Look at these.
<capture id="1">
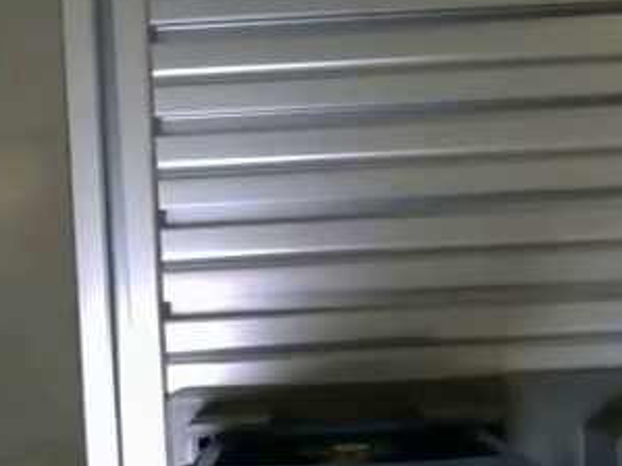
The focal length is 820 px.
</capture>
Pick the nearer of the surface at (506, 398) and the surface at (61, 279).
surface at (506, 398)
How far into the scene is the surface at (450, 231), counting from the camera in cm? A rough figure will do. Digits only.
36
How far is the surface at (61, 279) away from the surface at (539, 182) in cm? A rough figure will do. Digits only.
95
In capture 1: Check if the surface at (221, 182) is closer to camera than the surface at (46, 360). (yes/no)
Yes.
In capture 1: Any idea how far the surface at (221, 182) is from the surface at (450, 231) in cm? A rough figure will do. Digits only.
10
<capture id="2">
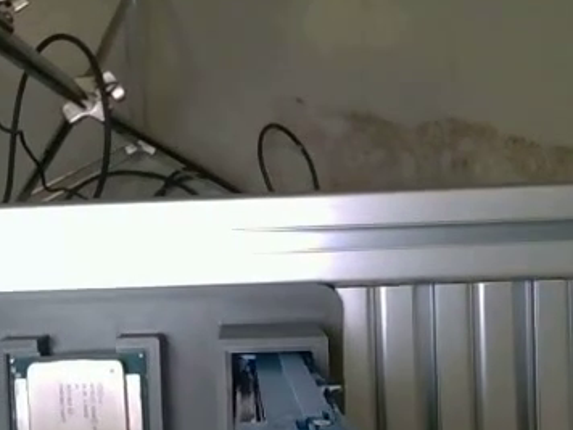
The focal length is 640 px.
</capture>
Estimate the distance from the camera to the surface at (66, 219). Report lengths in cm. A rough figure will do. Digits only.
25
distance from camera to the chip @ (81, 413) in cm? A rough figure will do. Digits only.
23
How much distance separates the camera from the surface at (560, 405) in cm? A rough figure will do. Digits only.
26
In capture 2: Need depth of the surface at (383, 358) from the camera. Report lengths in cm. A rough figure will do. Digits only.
26
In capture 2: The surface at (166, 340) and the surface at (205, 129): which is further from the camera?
surface at (205, 129)
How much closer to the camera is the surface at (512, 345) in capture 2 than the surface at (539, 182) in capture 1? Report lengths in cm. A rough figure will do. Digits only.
10
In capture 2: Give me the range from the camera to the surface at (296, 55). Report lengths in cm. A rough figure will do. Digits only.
111
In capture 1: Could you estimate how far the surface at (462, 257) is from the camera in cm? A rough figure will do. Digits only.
36
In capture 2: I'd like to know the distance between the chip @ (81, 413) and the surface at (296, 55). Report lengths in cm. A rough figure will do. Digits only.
95
